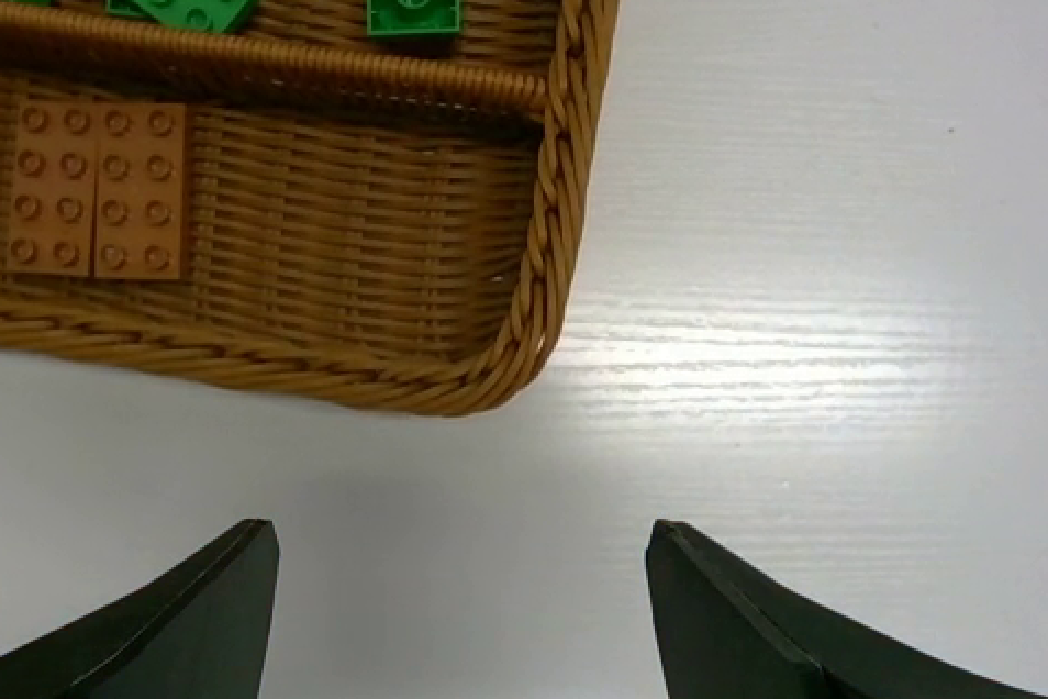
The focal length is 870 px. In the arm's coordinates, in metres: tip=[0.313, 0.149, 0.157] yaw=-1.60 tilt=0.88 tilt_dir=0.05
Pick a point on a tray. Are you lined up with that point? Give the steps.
Tray: pixel (387, 194)
Where the gripper would land if lowered straight down: (511, 481)
Offset right in the image ≈ -0.044 m
Offset up in the image ≈ 0.106 m
Image right, in the arm's axes = (cos(yaw), sin(yaw)) = (cos(-1.60), sin(-1.60)) = (-0.029, -1.000)
Image up, in the arm's axes = (-sin(yaw), cos(yaw)) = (1.000, -0.029)
Move = offset right × image right + offset up × image up = -0.044 × (-0.029, -1.000) + 0.106 × (1.000, -0.029) = (0.107, 0.041) m
Goal = tip + move = (0.313, 0.149) + (0.107, 0.041) = (0.420, 0.190) m
Distance to move = √(0.107² + 0.041²) = 0.115 m
Lined up (within 0.02 m)? 0.115 ≥ 0.02, so no
